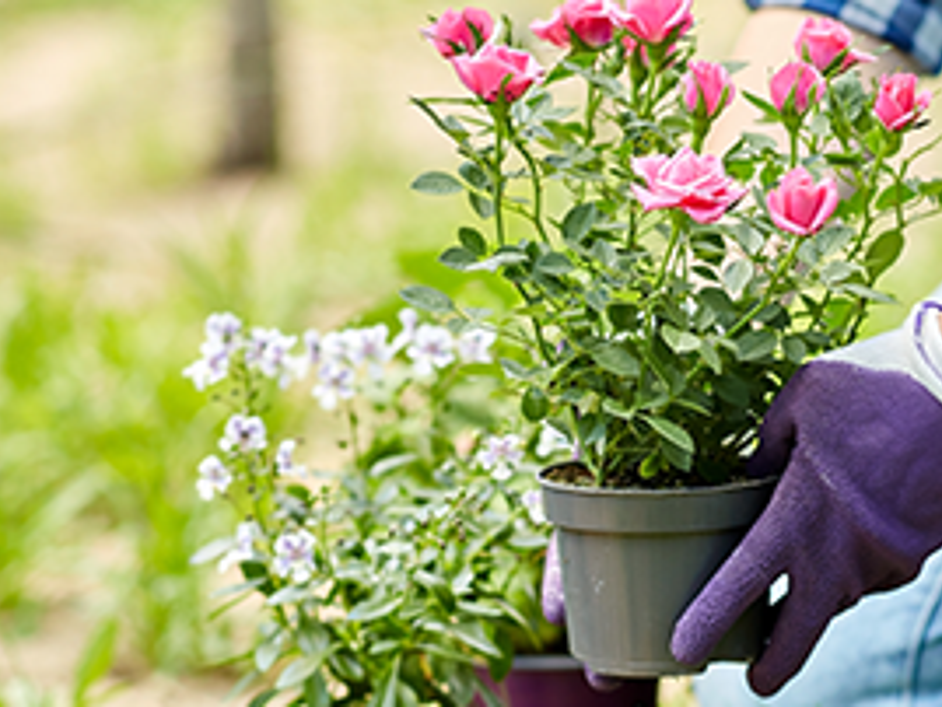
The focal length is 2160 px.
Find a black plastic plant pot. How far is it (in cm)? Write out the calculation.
Location: (649, 568)
Endpoints: (569, 607), (775, 484)
Span in pixels = sqrt((775 - 569)^2 + (607 - 484)^2) = 240 px
Actual span ≈ 10.1 cm
Depth = focal length * actual span / span in pixels = 2160 * 10.1 / 240 = 90.9 cm
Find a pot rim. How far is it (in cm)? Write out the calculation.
Location: (653, 491)
Endpoints: (537, 477), (775, 481)
Span in pixels = sqrt((775 - 537)^2 + (481 - 477)^2) = 238 px
Actual span ≈ 9.9 cm
Depth = focal length * actual span / span in pixels = 2160 * 9.9 / 238 = 89.8 cm
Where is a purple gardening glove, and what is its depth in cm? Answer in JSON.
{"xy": [856, 488], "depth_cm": 85.8}
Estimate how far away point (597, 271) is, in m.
0.916
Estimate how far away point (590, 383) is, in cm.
91.4
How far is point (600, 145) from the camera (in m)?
0.894
